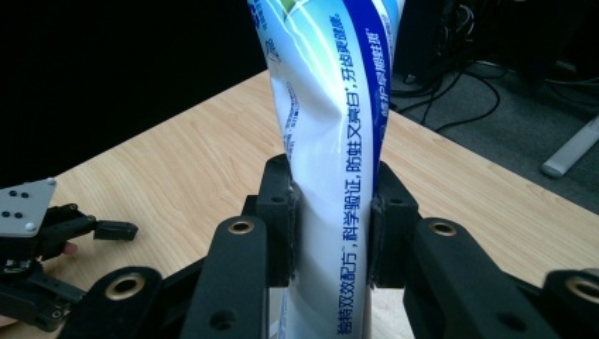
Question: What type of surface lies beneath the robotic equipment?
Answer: A light wood-grain tabletop

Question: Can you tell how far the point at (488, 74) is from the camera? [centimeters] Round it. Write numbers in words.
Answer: one hundred sixty centimetres

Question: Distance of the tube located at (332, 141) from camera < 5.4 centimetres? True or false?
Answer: false

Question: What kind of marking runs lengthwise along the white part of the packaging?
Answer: Blue Chinese characters

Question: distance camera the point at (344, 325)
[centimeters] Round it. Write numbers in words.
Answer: eight centimetres

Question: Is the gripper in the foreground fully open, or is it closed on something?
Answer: The gripper is closed on a blue-and-white tube.

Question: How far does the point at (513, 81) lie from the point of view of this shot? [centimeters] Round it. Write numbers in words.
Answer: one hundred fifty-four centimetres

